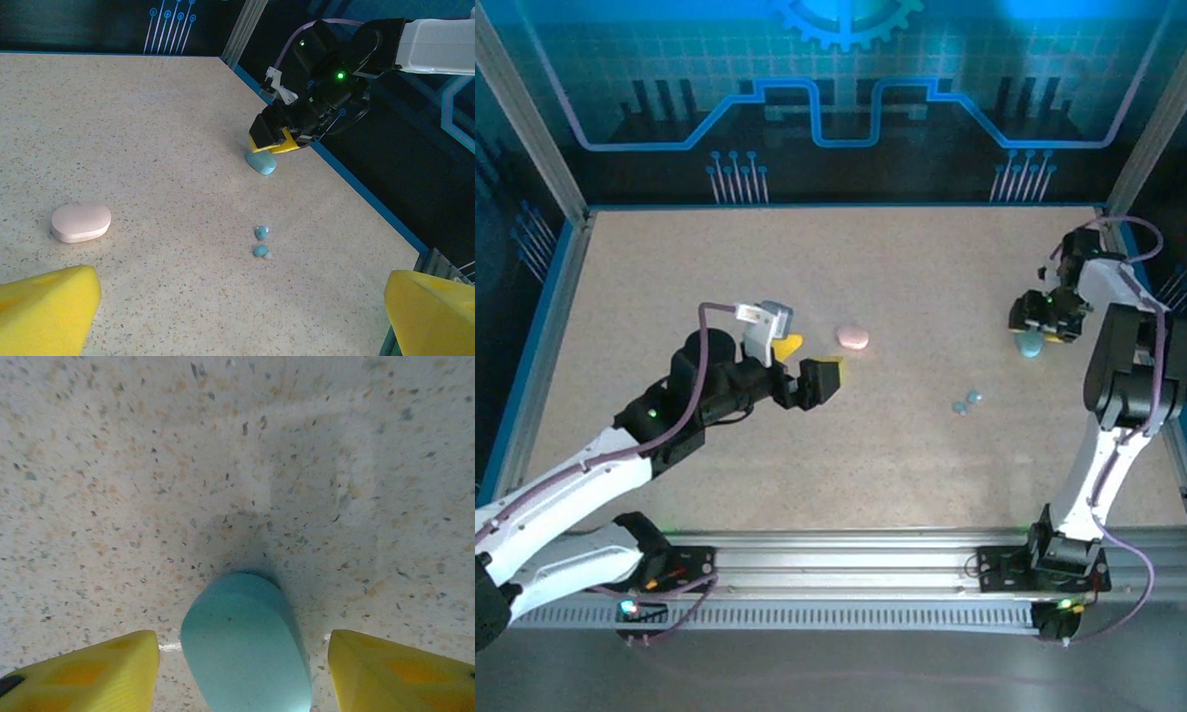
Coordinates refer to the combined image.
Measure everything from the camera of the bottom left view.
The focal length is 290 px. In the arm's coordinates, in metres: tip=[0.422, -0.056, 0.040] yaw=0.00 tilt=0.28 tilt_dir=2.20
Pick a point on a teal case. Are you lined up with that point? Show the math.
Teal case: pixel (245, 653)
Going straight down, the gripper lands at: (242, 645)
Offset right in the image ≈ 0.001 m
Offset up in the image ≈ -0.003 m
Image right, in the arm's axes = (cos(yaw), sin(yaw)) = (cos(0.00), sin(0.00)) = (1.000, 0.000)
Image up, in the arm's axes = (-sin(yaw), cos(yaw)) = (0.000, 1.000)
Move = offset right · image right + offset up · image up = 0.001 · (1.000, 0.000) + (-0.003) · (0.000, 1.000) = (0.001, -0.003) m
New position = tip + move = (0.422, -0.056) + (0.001, -0.003) = (0.423, -0.059) m
Distance to move = √(0.001² + (-0.003)²) = 0.003 m
Lined up (within 0.02 m)? 0.003 < 0.02, so yes
